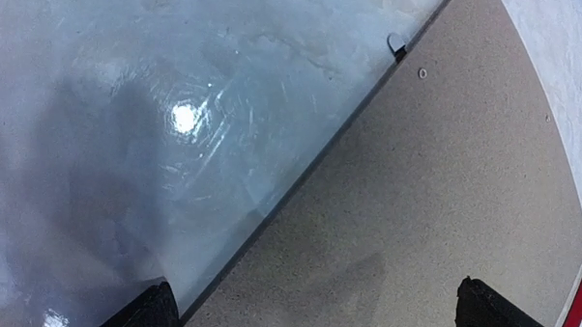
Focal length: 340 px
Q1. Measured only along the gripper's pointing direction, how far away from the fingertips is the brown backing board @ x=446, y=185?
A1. roughly 60 mm

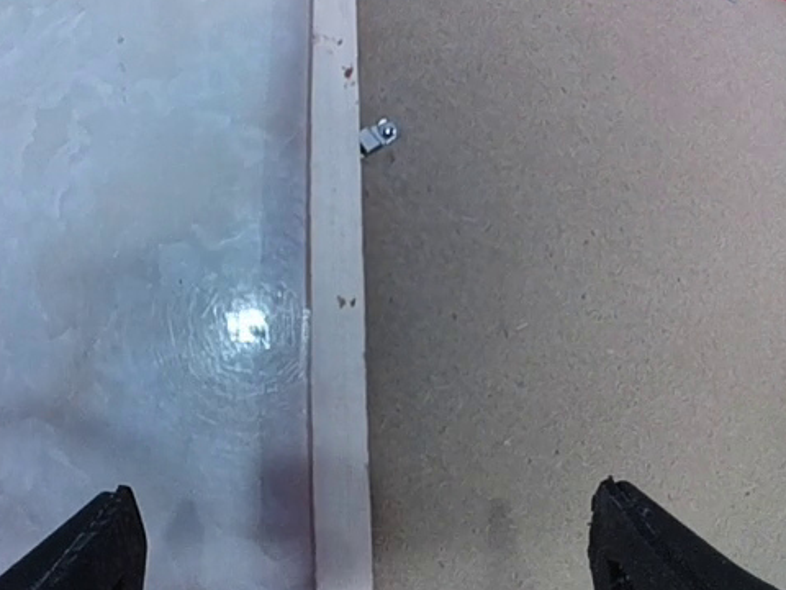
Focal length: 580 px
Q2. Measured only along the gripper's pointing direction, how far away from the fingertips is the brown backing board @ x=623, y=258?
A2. roughly 104 mm

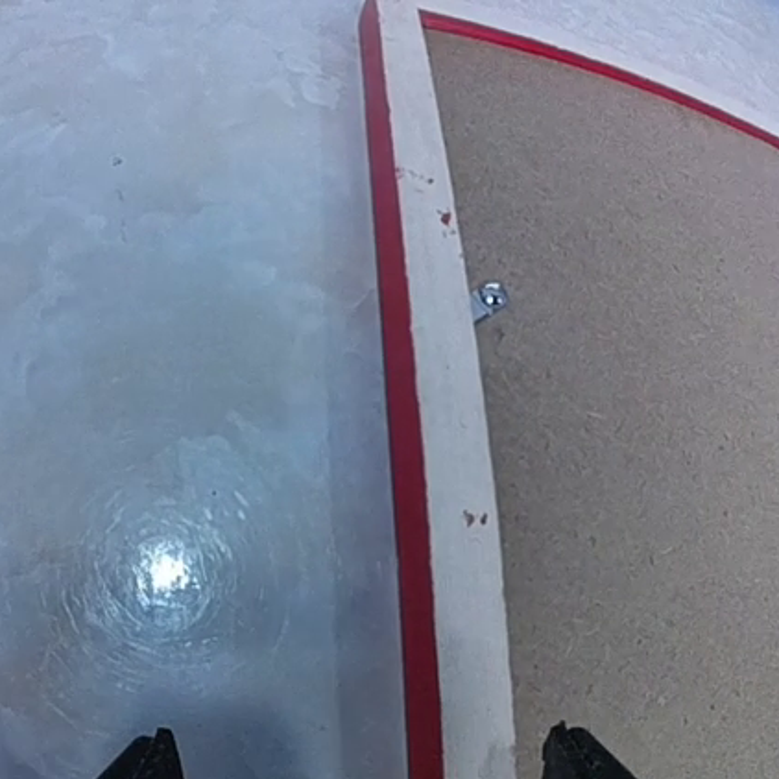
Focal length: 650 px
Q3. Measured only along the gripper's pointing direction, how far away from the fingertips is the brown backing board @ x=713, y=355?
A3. roughly 110 mm

